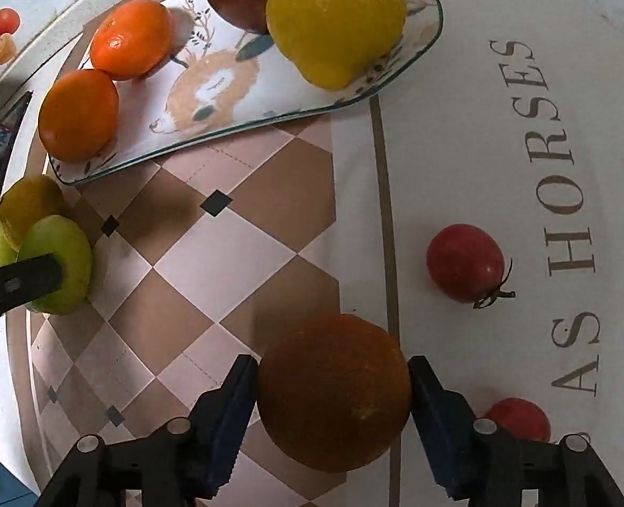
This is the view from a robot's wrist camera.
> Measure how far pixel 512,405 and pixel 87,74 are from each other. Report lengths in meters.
about 0.275 metres
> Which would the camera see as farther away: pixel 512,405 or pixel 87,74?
pixel 87,74
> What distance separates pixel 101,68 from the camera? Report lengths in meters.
about 0.154 metres
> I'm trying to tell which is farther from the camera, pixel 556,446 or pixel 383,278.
pixel 383,278
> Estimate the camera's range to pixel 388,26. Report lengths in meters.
about 0.104 metres
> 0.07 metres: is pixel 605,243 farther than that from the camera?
yes
